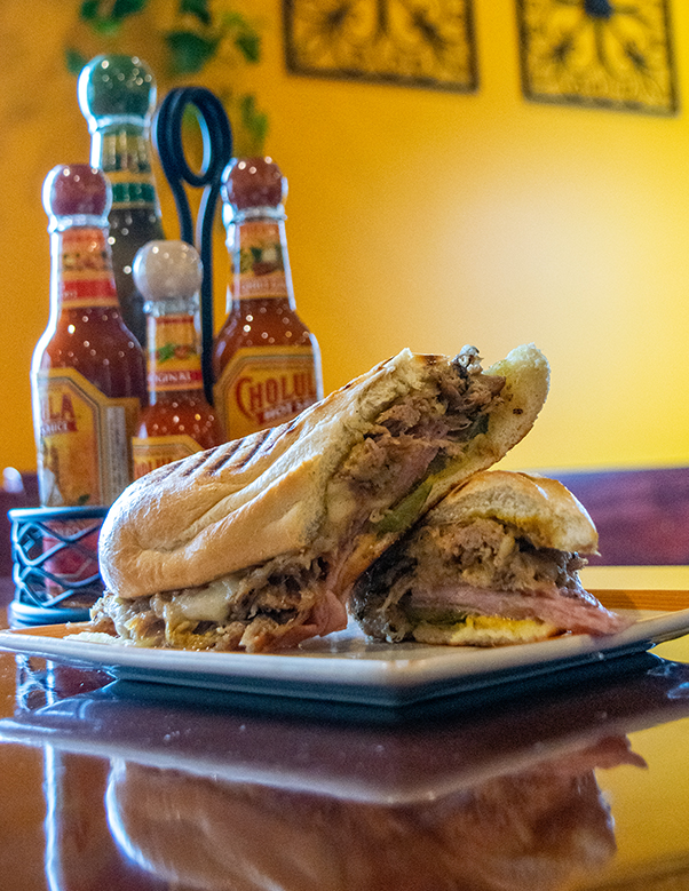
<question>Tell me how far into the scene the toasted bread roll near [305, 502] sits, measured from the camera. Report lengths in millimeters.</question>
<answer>about 517 mm</answer>
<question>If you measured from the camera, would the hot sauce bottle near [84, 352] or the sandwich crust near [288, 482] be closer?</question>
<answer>the sandwich crust</answer>
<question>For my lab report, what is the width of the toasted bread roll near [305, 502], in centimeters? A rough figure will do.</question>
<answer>about 7 cm</answer>
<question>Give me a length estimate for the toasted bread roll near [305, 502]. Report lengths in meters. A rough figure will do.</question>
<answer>about 0.18 m</answer>
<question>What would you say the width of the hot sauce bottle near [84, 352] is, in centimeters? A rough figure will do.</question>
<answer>about 5 cm</answer>
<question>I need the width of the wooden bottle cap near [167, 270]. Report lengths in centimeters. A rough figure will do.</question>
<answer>about 3 cm</answer>
